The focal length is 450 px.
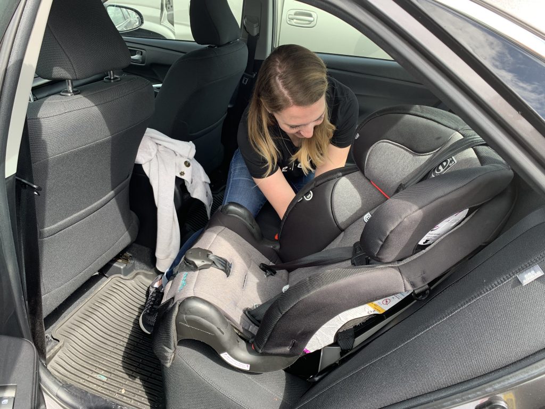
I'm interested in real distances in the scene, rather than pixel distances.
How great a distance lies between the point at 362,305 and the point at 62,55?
3.12 ft

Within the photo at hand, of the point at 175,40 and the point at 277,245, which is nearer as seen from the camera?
the point at 277,245

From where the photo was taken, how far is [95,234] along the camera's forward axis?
1.46m

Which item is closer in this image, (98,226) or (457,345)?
(457,345)

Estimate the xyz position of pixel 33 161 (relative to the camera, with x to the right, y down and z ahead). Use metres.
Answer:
(-0.58, -0.10, 1.08)

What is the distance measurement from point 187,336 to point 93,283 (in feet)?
2.14

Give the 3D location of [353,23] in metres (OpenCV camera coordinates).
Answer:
(0.15, -0.33, 0.82)

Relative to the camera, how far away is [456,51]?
2.43ft

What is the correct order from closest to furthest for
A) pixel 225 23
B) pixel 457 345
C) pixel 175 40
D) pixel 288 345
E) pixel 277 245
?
pixel 457 345 < pixel 288 345 < pixel 277 245 < pixel 225 23 < pixel 175 40

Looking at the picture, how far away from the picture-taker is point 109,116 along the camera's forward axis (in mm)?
1258

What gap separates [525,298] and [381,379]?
317mm

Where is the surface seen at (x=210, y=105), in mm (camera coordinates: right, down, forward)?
(-318, -510, 2307)

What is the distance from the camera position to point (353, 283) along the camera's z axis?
97 cm

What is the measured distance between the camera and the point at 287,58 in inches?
61.1

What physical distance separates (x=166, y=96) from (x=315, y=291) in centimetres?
153

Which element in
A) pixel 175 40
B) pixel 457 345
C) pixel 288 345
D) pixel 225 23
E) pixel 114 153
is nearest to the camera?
pixel 457 345

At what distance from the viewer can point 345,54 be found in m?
2.91

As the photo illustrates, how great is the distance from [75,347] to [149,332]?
230mm

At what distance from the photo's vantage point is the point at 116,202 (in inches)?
60.0

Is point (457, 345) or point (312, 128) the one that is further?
point (312, 128)

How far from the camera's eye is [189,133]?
227 cm

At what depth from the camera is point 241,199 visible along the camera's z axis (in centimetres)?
187

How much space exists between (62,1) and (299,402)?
1136 mm
